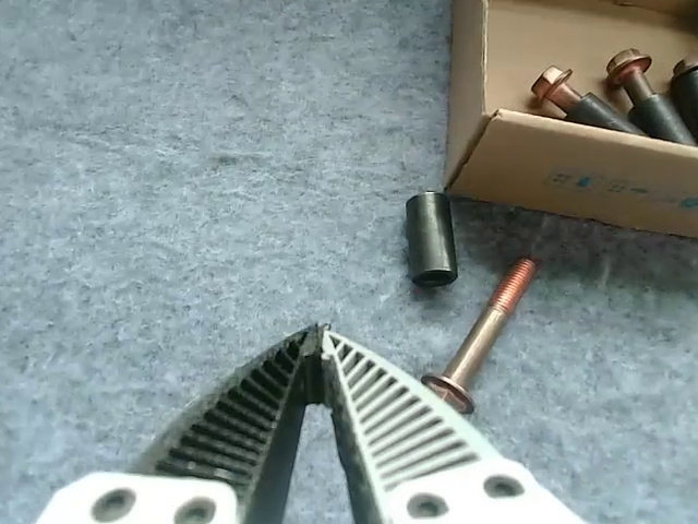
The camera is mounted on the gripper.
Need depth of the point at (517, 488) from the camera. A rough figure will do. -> approx. 76mm
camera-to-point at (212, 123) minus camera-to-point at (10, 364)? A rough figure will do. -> approx. 49mm
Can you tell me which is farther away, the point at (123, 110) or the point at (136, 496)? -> the point at (123, 110)
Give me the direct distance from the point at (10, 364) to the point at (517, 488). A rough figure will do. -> approx. 171mm
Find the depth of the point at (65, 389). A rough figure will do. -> approx. 169mm
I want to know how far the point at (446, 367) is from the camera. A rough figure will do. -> approx. 180mm
